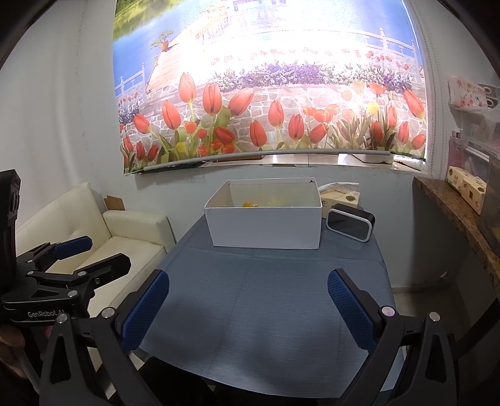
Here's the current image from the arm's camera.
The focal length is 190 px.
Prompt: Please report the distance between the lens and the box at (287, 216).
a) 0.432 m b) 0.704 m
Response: a

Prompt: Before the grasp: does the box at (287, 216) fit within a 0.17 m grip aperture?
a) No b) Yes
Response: a

